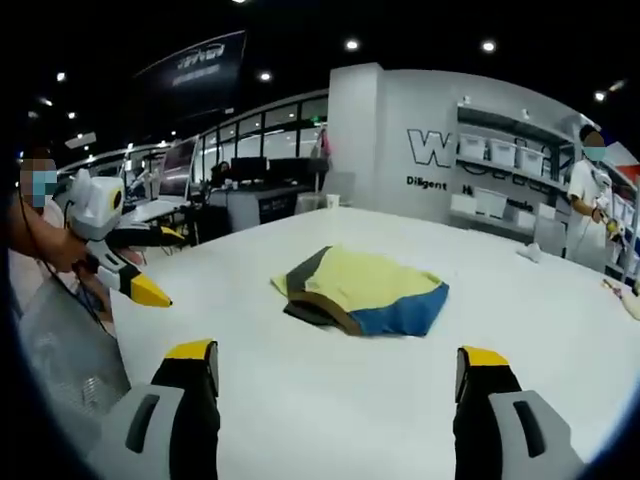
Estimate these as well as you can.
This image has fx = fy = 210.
Work out how far the spot at pixel column 407, row 393 is from the camera's viewpoint. Answer in feet. Number only.
0.6
What distance is the spot at pixel column 380, row 196 from the camera at (feet)? Number only.
9.0
Please report the distance between the lens and the spot at pixel column 288, row 351. Answer in feet. Number only.
0.8
What is the direct line distance between the spot at pixel column 380, row 196 and the spot at pixel column 441, row 399 (feet)? Number only.
9.1
Measure the straight-line distance from the spot at pixel column 288, row 351 to the spot at pixel column 289, row 156. Answer in feet. Number only.
13.8
If I'm looking through this camera, how far away is the spot at pixel column 441, row 399 (feet)? Number only.
0.6
